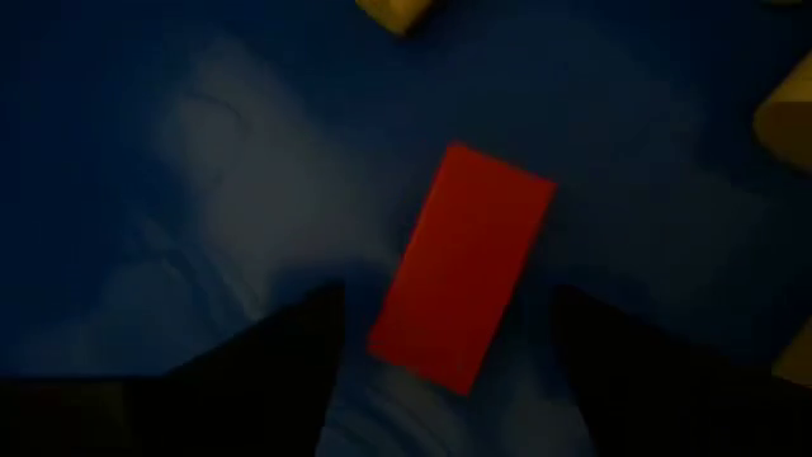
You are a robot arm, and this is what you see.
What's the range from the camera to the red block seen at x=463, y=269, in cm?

9.5 centimetres

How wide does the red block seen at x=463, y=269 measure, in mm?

27 millimetres

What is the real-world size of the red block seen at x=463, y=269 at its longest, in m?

0.053 metres

